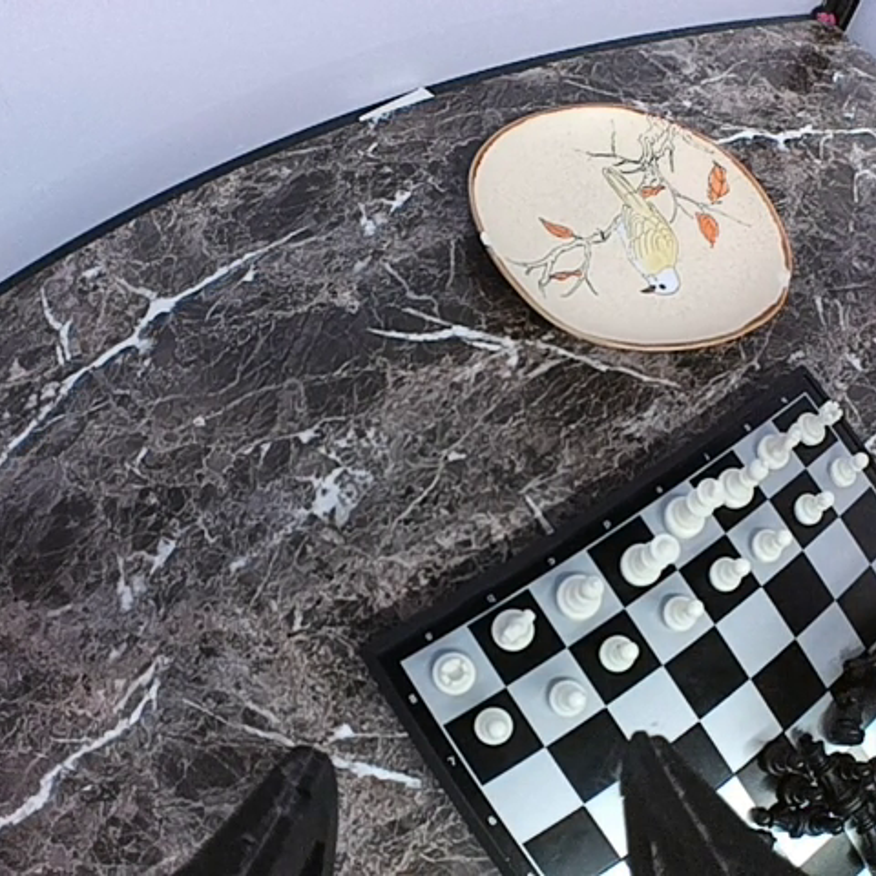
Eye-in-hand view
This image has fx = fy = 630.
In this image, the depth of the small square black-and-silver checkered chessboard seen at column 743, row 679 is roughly twenty-five centimetres.
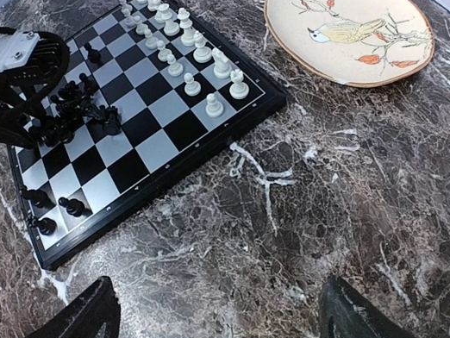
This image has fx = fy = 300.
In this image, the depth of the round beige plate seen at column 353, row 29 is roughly thirty centimetres.
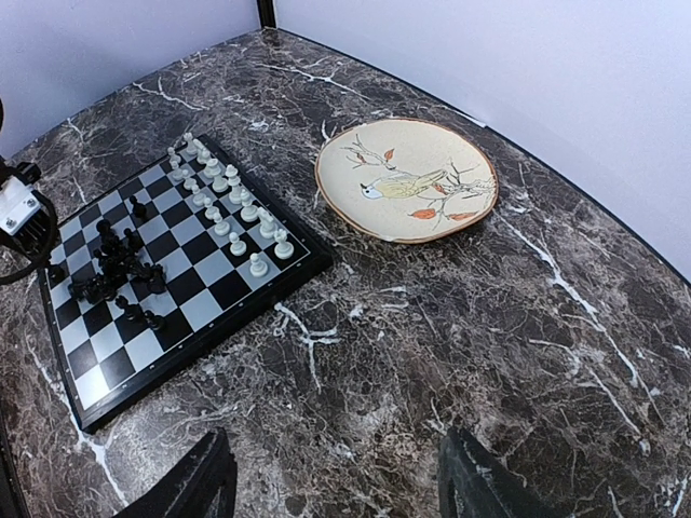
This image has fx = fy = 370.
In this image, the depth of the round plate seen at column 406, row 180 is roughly forty centimetres.
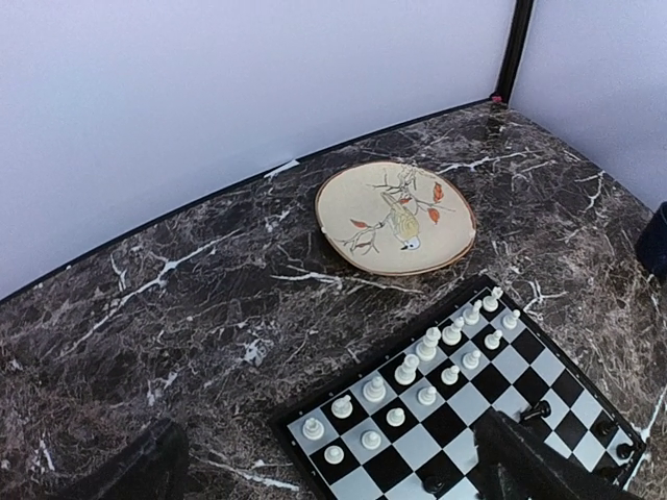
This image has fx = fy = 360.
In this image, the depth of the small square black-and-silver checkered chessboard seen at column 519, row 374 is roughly thirty centimetres.
